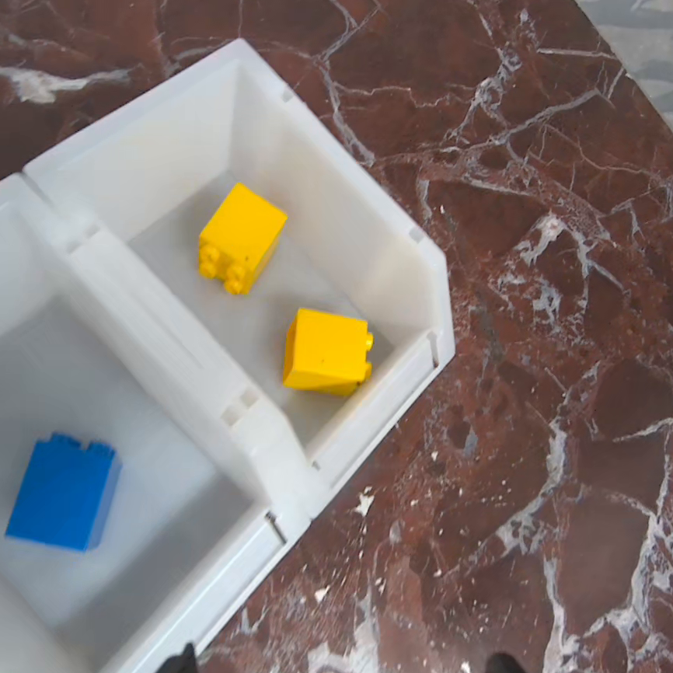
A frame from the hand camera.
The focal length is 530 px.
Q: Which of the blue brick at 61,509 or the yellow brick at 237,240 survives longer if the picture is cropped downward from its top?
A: the blue brick
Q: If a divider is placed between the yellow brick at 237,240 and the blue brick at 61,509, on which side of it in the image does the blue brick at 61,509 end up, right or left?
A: left
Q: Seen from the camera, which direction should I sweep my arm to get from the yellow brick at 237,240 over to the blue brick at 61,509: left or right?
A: left
